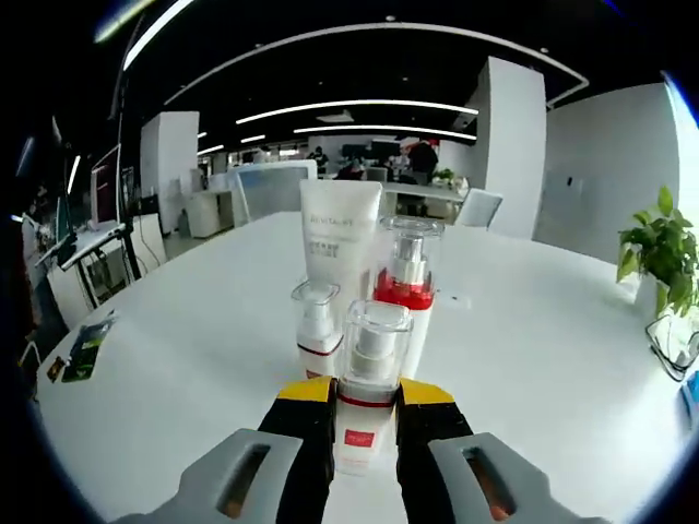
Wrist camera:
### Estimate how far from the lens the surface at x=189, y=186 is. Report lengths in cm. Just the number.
273.3

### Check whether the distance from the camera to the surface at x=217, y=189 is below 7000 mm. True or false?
True

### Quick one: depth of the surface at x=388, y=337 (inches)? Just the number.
3.4

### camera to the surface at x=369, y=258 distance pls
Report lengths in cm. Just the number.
14.6

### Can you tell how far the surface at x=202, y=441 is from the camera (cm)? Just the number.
12.5

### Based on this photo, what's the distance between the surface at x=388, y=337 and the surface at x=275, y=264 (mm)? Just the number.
426

